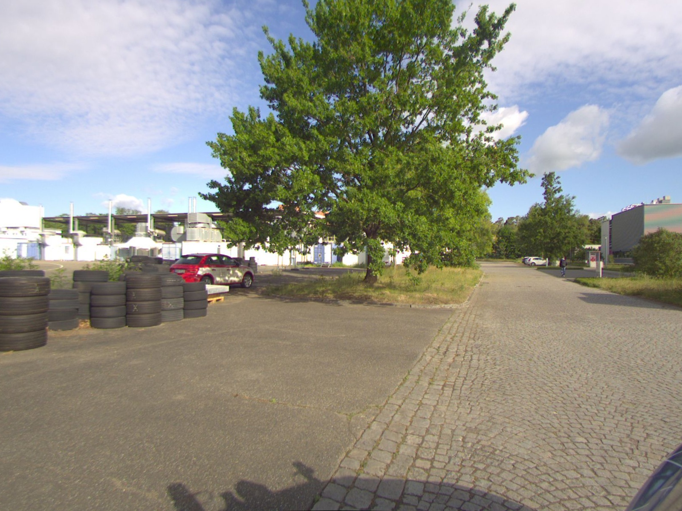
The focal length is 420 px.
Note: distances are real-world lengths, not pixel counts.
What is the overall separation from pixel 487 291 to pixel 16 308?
55.9ft

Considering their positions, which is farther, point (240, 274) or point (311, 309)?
point (240, 274)

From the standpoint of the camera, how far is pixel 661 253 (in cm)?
2571

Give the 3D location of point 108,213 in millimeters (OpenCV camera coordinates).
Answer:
(-35628, -6216, 64364)

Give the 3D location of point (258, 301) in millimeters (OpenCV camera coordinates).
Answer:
(-2575, 1382, 13135)

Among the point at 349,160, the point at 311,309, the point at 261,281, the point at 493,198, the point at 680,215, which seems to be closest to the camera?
the point at 311,309

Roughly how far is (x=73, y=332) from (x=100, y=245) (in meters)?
67.2

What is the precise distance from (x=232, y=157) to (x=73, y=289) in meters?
5.36

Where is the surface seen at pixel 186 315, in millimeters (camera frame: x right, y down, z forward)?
(-3578, 1326, 9767)

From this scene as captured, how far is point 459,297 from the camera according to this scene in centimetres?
1412

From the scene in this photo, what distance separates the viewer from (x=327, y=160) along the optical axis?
42.9 feet

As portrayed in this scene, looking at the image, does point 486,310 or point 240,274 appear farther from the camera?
point 240,274

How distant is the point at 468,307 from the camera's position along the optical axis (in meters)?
13.1

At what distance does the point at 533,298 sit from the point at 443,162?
5.96 metres

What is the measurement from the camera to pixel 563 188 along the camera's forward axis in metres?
62.9

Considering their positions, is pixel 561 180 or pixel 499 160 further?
pixel 561 180

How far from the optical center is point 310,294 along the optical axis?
14.4 m

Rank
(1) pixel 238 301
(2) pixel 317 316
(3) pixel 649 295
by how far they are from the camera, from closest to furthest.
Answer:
(2) pixel 317 316
(1) pixel 238 301
(3) pixel 649 295

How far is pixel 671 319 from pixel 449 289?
22.4ft

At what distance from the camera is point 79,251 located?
222 ft

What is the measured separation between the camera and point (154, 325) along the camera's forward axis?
8637mm

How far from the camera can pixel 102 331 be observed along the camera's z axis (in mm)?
7756

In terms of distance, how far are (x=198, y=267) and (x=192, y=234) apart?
4320cm
